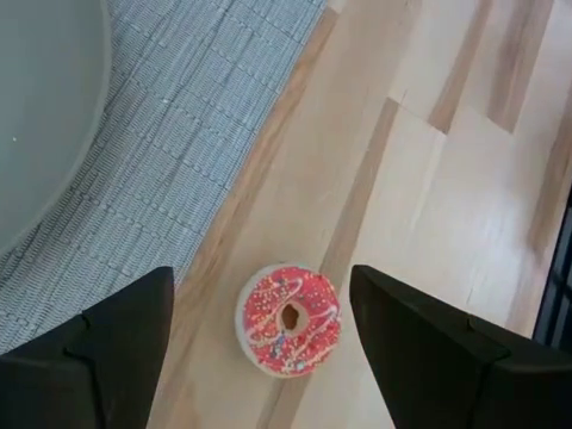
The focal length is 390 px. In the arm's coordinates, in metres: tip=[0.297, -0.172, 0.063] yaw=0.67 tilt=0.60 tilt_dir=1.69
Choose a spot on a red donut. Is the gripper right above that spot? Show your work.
Red donut: at (290, 322)
Spot straight below the gripper: (203, 283)
Error right in the image ≈ 0.036 m
Error up in the image ≈ -0.017 m
Image right, in the arm's axes = (cos(yaw), sin(yaw)) = (cos(0.67), sin(0.67)) = (0.784, 0.621)
Image up, in the arm's axes = (-sin(yaw), cos(yaw)) = (-0.621, 0.784)
Move = error right × image right + error up × image up = 0.036 × (0.784, 0.621) + (-0.017) × (-0.621, 0.784) = (0.039, 0.009) m
Target = tip + move = (0.297, -0.172) + (0.039, 0.009) = (0.336, -0.163) m
Distance to move = √(0.039² + 0.009²) = 0.040 m
Lined up (within 0.02 m)? 0.040 ≥ 0.02, so no
